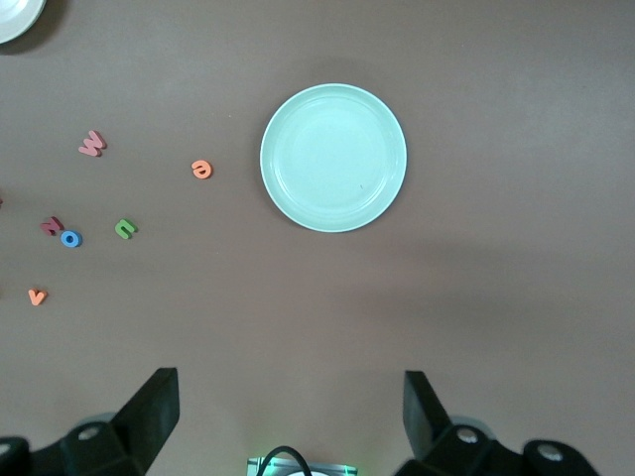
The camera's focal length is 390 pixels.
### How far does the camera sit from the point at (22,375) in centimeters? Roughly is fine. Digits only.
63

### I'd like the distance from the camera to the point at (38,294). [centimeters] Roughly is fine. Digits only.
59

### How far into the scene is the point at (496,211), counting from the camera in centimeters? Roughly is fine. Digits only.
57

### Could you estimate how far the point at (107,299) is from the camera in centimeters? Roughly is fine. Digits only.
59

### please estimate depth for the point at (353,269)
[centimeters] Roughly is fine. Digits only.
59

